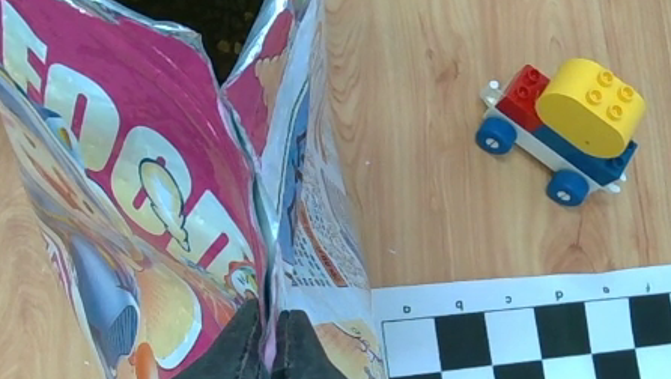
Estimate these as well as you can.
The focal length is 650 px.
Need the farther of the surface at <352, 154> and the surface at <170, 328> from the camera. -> surface at <352, 154>
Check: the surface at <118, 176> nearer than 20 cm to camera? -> yes
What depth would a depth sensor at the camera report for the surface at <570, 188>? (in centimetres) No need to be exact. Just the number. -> 47
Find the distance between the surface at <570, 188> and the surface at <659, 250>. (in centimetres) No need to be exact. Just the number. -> 9
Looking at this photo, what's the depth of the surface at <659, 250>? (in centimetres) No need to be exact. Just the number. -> 49
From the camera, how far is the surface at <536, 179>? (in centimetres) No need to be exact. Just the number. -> 49
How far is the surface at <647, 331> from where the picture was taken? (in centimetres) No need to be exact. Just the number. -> 47
